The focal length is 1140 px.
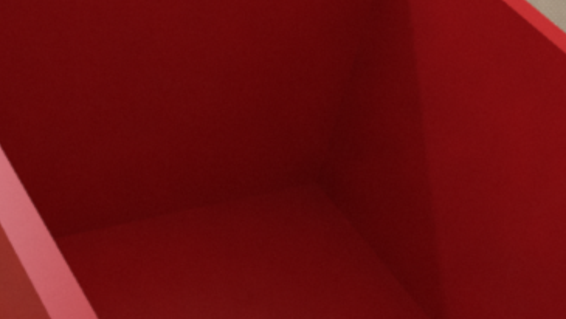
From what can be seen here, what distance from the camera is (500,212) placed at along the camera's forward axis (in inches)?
20.20

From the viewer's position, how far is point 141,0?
1.606 feet

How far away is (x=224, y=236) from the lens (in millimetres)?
585

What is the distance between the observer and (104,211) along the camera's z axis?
562 mm

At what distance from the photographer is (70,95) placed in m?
0.503

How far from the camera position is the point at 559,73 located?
18.46 inches

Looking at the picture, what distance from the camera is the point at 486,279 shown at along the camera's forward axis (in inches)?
20.82

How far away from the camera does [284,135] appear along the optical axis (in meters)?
0.597
